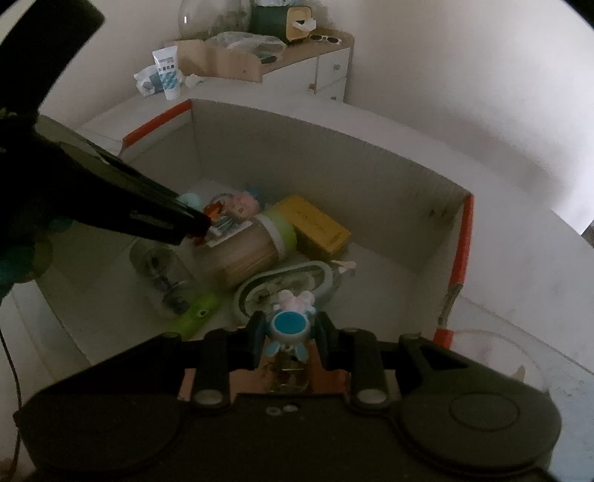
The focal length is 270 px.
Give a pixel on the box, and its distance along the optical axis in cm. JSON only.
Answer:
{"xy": [334, 163], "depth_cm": 21.9}

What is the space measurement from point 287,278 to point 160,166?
0.578ft

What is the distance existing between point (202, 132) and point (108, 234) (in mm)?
147

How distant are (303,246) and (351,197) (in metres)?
0.061

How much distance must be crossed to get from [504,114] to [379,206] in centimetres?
97.9

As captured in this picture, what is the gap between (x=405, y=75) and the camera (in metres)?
0.830

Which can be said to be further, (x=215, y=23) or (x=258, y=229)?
(x=215, y=23)

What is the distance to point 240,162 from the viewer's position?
0.276 m

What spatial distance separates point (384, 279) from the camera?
0.247 m

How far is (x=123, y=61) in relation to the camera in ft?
1.603

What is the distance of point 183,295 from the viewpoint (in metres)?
0.221

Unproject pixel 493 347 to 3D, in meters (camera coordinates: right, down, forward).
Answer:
(0.199, 0.093, 0.207)

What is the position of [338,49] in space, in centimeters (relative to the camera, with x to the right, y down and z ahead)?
(16.5, -70.8, 75.9)

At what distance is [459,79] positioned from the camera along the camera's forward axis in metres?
0.718

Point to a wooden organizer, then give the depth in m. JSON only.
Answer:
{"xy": [223, 59], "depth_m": 0.528}

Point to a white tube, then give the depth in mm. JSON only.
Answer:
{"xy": [169, 74], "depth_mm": 445}

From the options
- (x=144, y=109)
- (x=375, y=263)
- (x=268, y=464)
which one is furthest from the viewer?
(x=144, y=109)

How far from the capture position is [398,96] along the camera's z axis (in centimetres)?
91.1

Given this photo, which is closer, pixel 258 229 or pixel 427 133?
pixel 258 229

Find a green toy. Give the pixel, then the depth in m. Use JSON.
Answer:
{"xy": [197, 315], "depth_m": 0.212}

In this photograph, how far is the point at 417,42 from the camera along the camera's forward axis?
2.307ft
